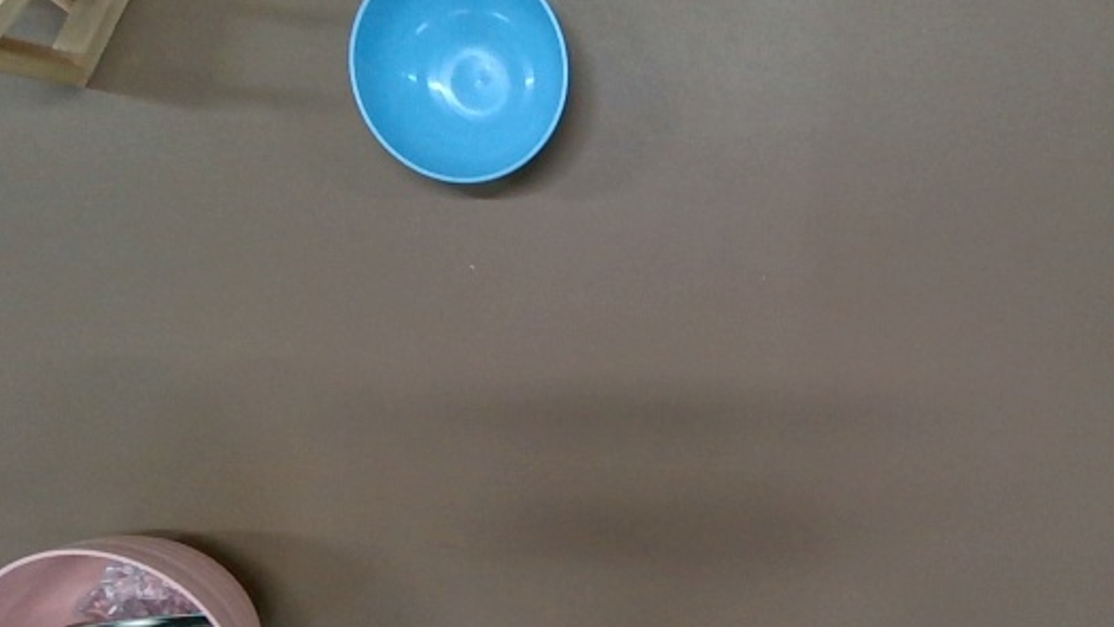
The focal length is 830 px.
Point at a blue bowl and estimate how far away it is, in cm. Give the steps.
Location: (458, 43)
Endpoints: (349, 65), (566, 65)
Size in the image = 566 - 349 = 217 px
True size: about 13.2 cm
Depth = focal length * true size / size in the image = 830 * 13.2 / 217 = 50.5 cm
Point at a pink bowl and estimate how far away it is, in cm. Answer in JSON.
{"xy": [37, 594], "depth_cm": 59.1}
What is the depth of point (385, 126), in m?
0.515
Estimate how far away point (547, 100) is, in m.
0.526
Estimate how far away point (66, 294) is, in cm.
58.9
